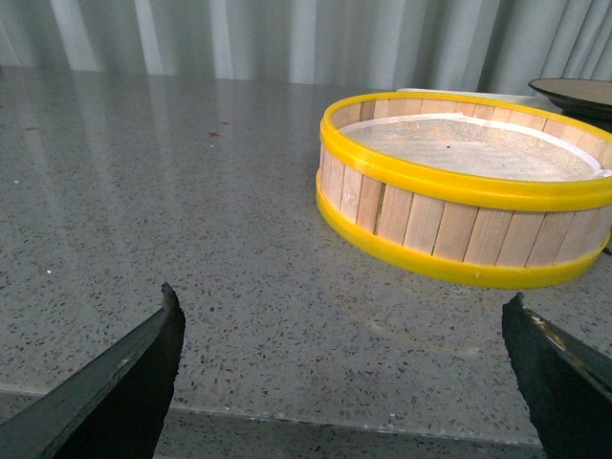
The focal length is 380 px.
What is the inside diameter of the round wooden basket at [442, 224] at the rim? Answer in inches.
8.8 in
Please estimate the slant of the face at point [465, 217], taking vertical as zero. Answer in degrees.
2°
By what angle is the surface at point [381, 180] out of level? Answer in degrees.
83°
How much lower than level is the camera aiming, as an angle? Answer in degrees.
31°
